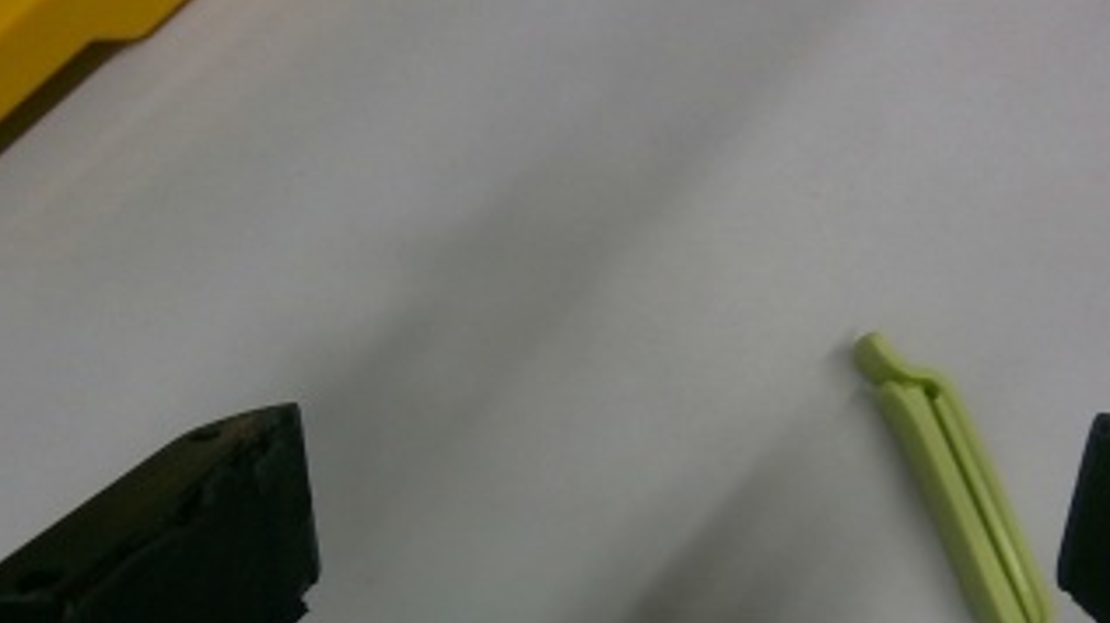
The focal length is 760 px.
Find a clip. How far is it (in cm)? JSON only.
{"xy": [950, 498], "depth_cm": 14.4}
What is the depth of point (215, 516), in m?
0.069
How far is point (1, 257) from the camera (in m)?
0.170
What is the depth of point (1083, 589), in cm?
8.7
